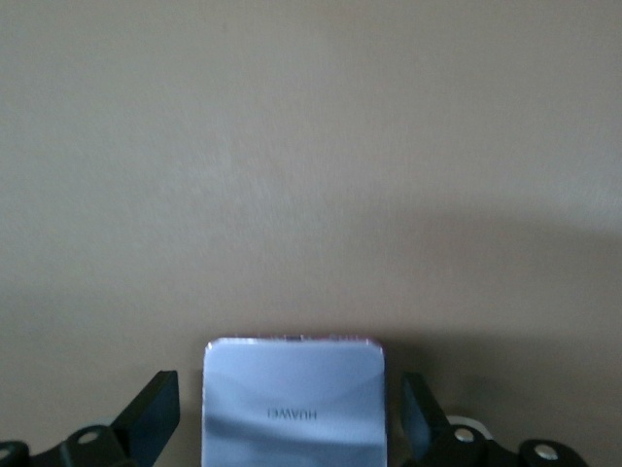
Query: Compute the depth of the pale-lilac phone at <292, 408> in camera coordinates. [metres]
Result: about 0.148 m
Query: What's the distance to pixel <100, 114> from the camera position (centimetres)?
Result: about 18.0 cm
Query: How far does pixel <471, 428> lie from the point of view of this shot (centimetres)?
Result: about 10.5 cm
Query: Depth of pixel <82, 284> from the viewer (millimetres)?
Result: about 174 mm
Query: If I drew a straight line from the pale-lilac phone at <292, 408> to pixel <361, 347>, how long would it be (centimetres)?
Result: about 3.6 cm
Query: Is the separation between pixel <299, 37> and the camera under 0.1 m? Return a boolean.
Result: false
